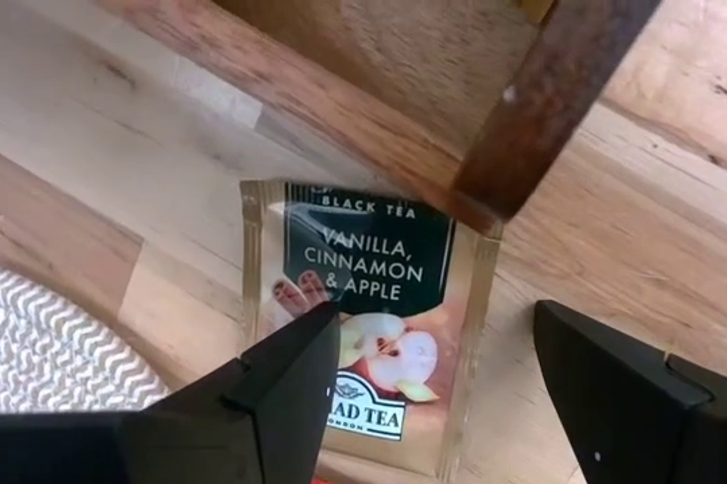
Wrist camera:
[INFO] tool tip to the beige tea sachet near x=368, y=303: 2.1 cm
[INFO] offset from gripper axis to the brown wooden tray near x=368, y=109: 1.8 cm to the left, then 5.0 cm up
